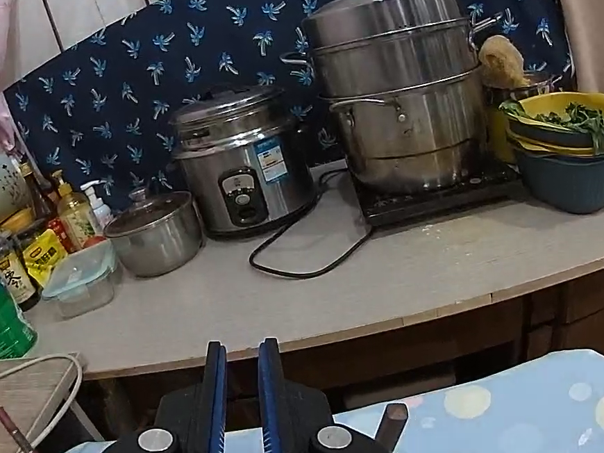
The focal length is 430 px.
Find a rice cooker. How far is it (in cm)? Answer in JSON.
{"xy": [239, 157], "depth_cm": 74.5}
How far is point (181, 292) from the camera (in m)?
0.722
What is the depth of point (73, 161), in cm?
112.4
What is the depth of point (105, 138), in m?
1.079
